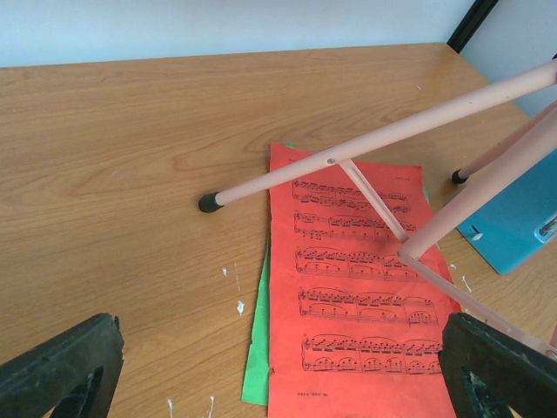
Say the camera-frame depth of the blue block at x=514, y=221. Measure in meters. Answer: The camera is 0.386 m from the blue block at x=514, y=221.
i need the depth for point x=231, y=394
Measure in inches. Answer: I'd estimate 10.7 in.
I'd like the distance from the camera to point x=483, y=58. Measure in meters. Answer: Depth: 0.759 m.
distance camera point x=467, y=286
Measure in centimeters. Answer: Depth: 39.2 cm.
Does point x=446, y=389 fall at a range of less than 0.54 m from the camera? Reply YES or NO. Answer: YES
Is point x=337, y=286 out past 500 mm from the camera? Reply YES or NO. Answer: NO
